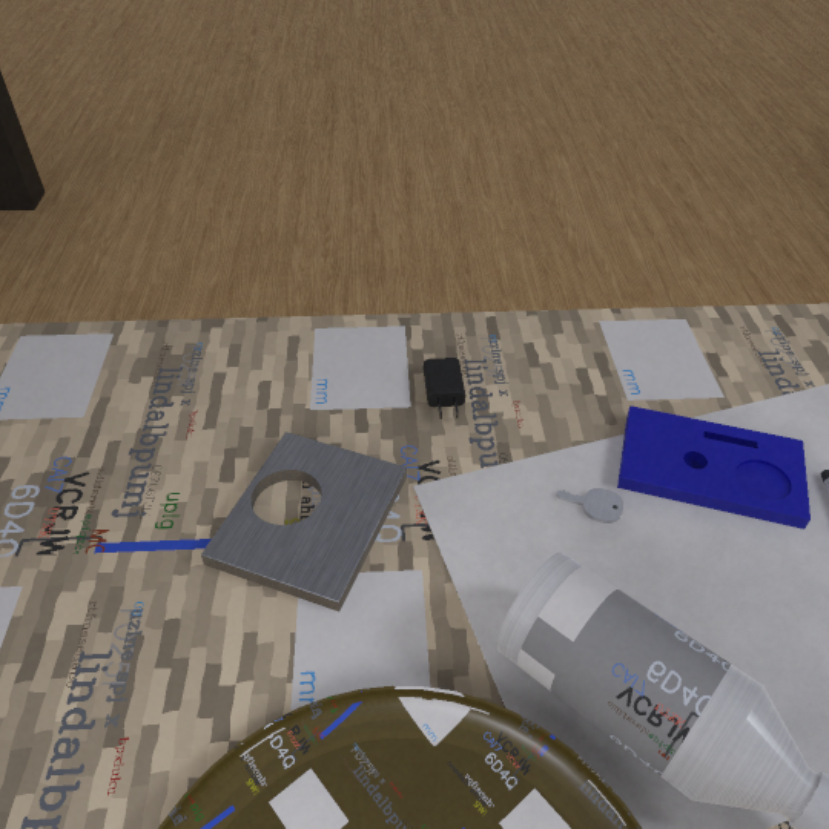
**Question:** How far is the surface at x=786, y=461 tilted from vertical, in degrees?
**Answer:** 89°

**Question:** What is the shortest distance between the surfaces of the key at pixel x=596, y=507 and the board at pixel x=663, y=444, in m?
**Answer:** 0.008 m

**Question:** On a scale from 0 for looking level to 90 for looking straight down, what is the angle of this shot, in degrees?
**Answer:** 45°

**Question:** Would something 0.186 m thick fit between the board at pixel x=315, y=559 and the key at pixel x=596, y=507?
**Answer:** no

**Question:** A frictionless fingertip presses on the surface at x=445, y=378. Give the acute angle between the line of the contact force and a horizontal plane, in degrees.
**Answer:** 90°

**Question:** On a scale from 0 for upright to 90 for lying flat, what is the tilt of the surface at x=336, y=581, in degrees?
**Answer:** 89°

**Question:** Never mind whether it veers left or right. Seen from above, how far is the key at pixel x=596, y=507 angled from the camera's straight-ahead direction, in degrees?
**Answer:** 71°

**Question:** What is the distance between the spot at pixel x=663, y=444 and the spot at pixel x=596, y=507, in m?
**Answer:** 0.078 m

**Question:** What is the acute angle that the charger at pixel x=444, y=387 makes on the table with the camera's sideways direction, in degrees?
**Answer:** 86°

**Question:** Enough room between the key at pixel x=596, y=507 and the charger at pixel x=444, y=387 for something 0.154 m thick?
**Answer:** no

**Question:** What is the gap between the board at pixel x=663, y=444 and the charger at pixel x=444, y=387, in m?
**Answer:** 0.126 m

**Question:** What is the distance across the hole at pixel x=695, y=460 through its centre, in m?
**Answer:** 0.017 m

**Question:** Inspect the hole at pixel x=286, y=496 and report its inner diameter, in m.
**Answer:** 0.049 m

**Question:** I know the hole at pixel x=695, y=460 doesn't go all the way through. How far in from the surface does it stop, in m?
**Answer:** 0.009 m

